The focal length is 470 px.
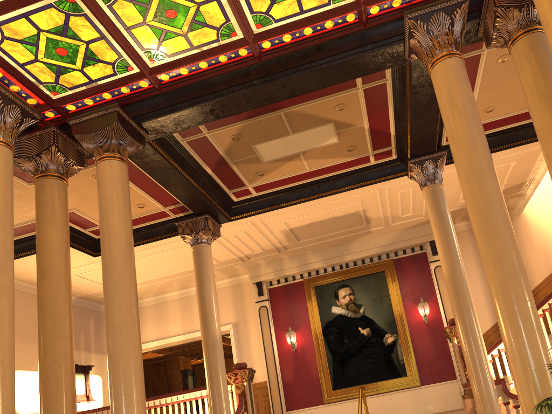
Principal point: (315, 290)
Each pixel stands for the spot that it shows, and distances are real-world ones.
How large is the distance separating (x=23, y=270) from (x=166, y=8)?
8.12 m

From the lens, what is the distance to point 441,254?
7.65 meters

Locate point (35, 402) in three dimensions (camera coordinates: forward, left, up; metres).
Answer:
(10.88, 6.40, -2.61)

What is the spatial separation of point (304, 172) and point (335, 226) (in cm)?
325

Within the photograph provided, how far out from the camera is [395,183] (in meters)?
9.67

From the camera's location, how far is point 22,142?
220 inches

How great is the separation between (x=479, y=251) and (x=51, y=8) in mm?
4680

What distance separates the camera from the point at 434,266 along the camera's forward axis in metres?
12.4

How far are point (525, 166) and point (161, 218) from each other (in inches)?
300

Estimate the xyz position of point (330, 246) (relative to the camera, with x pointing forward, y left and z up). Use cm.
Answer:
(1273, -45, 119)

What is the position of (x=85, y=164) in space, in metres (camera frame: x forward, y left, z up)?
(6.00, 2.93, 1.62)

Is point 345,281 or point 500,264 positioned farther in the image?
point 345,281

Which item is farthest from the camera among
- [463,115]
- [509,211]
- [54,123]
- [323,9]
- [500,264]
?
[509,211]

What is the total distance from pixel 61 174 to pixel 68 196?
2.23 meters

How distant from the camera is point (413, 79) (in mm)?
5925

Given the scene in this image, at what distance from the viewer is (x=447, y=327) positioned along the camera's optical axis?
335 inches

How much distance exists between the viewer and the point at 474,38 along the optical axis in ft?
17.8

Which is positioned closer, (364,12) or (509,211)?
(364,12)

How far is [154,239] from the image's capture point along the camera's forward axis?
928 centimetres

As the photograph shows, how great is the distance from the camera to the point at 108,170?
17.7 ft

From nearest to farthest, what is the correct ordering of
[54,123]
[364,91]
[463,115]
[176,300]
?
1. [463,115]
2. [54,123]
3. [364,91]
4. [176,300]

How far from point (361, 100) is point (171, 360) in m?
12.2

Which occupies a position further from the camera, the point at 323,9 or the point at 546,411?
the point at 323,9
